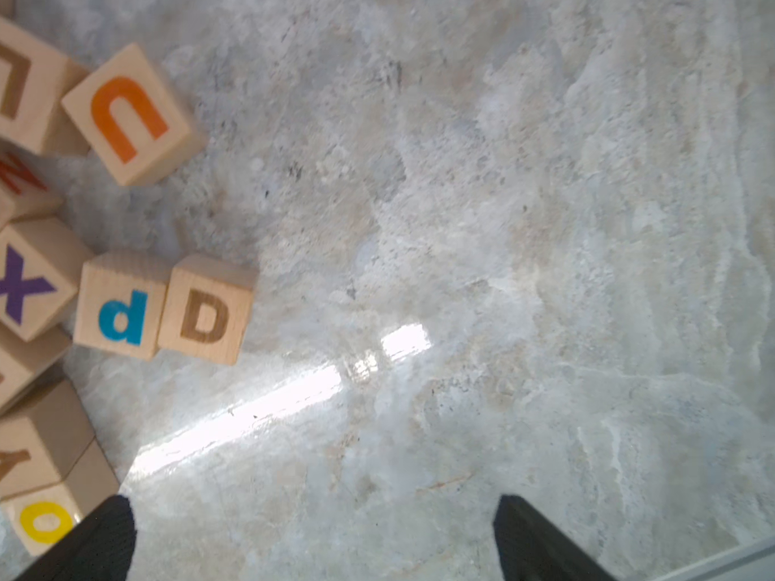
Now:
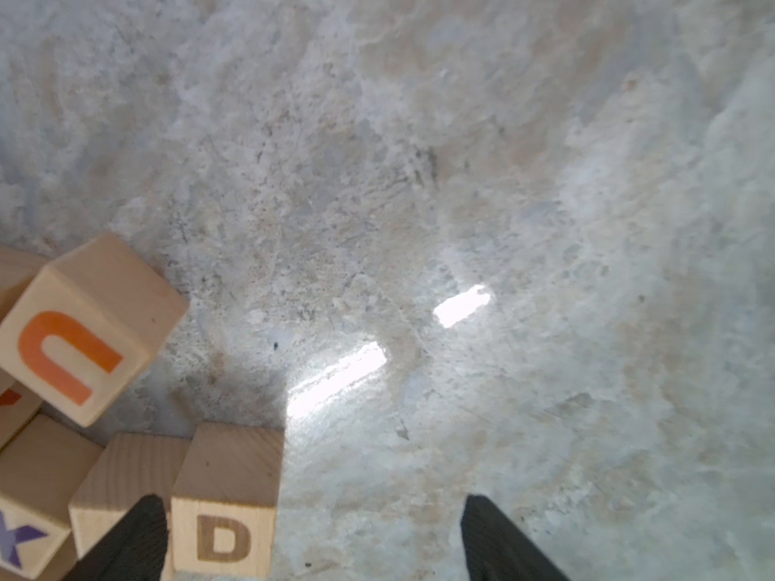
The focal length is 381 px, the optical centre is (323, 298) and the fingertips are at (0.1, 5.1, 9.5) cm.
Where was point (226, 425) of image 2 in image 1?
[214, 257]
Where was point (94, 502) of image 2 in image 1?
[105, 266]
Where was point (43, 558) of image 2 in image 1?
[43, 317]
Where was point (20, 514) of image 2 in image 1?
[39, 263]
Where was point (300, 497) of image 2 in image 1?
[261, 342]
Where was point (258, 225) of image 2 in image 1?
[272, 89]
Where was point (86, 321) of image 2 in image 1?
[150, 92]
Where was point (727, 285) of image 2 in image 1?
[578, 210]
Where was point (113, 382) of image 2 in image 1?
[155, 148]
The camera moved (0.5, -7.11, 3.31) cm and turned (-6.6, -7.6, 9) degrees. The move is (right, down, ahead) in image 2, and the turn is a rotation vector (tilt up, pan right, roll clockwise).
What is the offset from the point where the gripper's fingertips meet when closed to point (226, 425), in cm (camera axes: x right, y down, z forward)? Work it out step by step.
Same point in image 1: (214, 257)
Lens distortion: small
With the camera's turn undone = (214, 257) rotated by (6.6, 7.6, -9) degrees = (257, 227)
Shift in y = 227 − 425 = -198 px
Pixels from centre = 227 − 298 = -71 px
Depth = (focal length × move down − pixels from centre × move ahead) / shift = (381 × (-7.11) − (-71) × 3.31) / (-198) = (-2708.91 − (-235.01)) / (-198) = -2473.9 / (-198) = 12.5 cm
Right of the camera ≈ -3.2 cm
Down from the camera ≈ 3.9 cm
From the fingertips = (right, down, depth) − fingertips = (-3.2, 3.9, 12.5) − (0.1, 5.1, 9.5) = (-3.3, -1.2, 3.0) cm
Would the fingertips close on that exact spot? no
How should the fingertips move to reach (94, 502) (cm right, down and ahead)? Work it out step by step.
Same point in image 1: (105, 266)
Lens distortion: small
With the camera's turn undone = (105, 266) rotated by (6.6, 7.6, -9) degrees = (160, 254)
Shift in y = 254 − 502 = -248 px
Pixels from centre = 254 − 298 = -44 px
Depth = (focal length × move down − pixels from centre × move ahead) / shift = (381 × (-7.11) − (-44) × 3.31) / (-248) = (-2708.91 − (-145.64)) / (-248) = -2563.27 / (-248) = 10.3 cm
Right of the camera ≈ -6.2 cm
Down from the camera ≈ 5.2 cm
From the fingertips = (right, down, depth) − fingertips = (-6.2, 5.2, 10.3) − (0.1, 5.1, 9.5) = (-6.3, 0.1, 0.8) cm
Would the fingertips close on that exact spot? no
